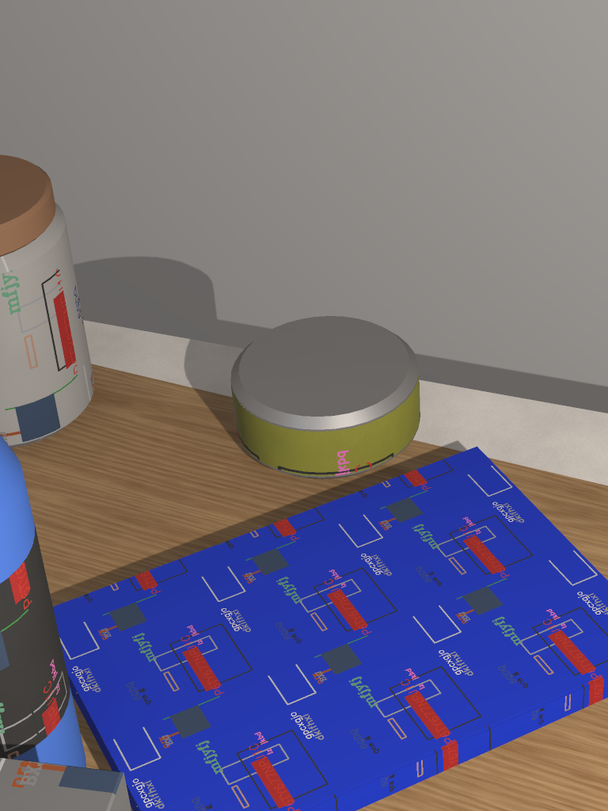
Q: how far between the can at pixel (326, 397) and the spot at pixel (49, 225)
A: ~5.6 inches
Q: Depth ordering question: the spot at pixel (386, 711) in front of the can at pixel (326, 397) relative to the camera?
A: yes
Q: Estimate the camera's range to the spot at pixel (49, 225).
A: It's about 28.1 inches away.
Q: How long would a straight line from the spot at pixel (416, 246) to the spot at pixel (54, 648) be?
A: About 22.3 inches apart.
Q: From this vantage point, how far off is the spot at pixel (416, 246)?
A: It's roughly 41.8 inches from the lens.
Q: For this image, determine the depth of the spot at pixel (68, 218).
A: 45.7 inches from the camera.
